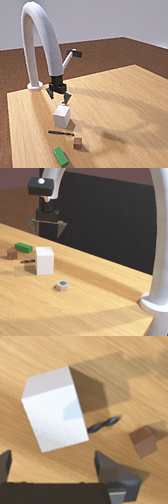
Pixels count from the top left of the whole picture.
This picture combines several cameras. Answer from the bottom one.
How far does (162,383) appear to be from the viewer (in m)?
0.296

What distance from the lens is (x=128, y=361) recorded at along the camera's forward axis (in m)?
0.276

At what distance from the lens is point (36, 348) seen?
25.3 centimetres

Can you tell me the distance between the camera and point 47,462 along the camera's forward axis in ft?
1.076

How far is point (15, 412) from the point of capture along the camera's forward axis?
0.285 metres
